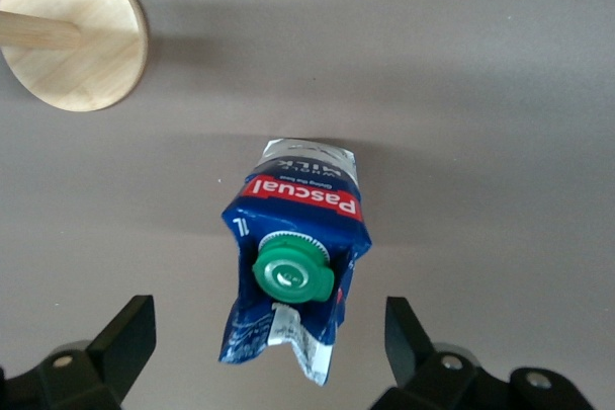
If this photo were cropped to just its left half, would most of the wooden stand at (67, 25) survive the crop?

Yes

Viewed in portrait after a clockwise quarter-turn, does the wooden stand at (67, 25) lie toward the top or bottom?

Top

